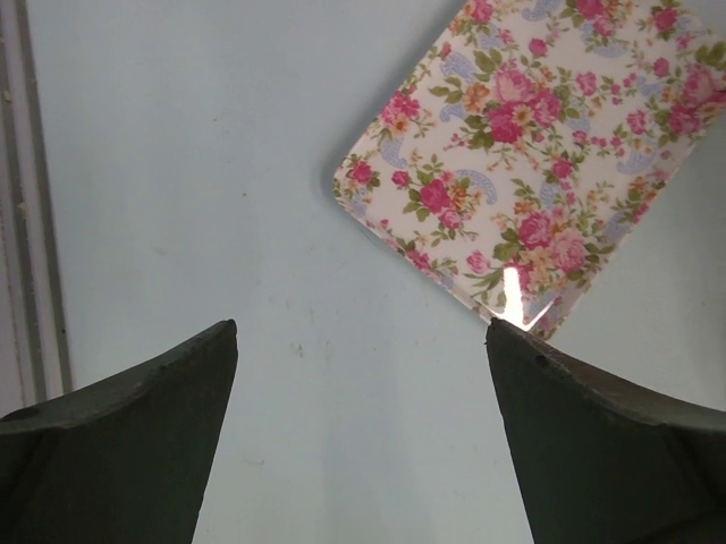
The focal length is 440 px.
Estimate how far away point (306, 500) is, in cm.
35.2
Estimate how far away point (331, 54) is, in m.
0.341
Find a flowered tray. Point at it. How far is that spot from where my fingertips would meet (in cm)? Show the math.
Where the fingertips would meet: pixel (361, 328), depth ≈ 14.9 cm
Flowered tray: pixel (533, 136), depth ≈ 35.3 cm
Forward = object depth − fingertip depth = 35.3 − 14.9 = 20.4 cm
Right of the fingertips ≈ 13.5 cm
Down from the fingertips ≈ -12.9 cm
Total distance = √(forward² + right² + down²) = √(20.4² + 13.5² + (-12.9)²) = 27.7 cm
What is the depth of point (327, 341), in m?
0.348
